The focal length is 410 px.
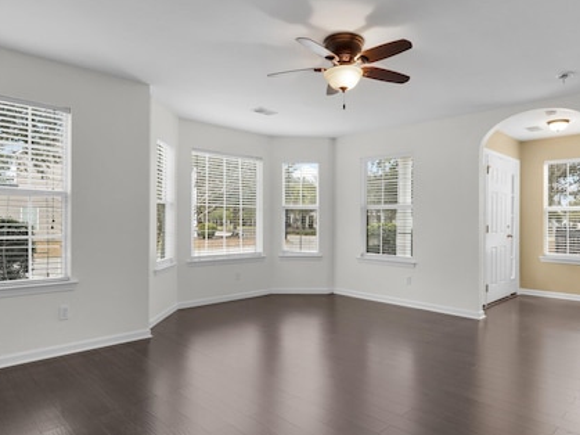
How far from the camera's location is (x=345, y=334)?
14.4 ft

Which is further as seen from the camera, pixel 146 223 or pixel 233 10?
pixel 146 223

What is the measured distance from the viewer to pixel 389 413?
259 cm

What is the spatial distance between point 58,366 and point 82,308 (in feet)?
1.83

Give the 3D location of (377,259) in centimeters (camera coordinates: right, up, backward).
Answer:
(134, -65, -615)

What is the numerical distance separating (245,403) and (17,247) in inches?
94.2

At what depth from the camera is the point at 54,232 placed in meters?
3.78

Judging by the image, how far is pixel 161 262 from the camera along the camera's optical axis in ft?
16.7

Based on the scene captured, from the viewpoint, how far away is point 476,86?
159 inches

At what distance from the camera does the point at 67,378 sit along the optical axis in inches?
127

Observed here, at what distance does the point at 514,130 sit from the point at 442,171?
5.22 ft

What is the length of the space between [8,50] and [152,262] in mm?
2395

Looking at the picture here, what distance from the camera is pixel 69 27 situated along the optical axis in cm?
302

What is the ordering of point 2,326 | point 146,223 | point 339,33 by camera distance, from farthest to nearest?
point 146,223
point 2,326
point 339,33

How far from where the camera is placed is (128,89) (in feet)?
13.6

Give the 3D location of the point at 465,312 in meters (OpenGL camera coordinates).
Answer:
(2.26, -1.22, -5.11)

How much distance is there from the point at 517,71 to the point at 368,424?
10.6ft

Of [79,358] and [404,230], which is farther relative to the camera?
[404,230]

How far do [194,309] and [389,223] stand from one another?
121 inches

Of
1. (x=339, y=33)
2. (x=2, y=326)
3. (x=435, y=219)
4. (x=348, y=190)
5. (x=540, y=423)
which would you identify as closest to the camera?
(x=540, y=423)

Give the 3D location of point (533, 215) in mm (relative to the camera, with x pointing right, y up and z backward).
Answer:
(4069, 34, -6577)

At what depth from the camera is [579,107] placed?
420cm

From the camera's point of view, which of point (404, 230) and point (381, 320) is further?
point (404, 230)
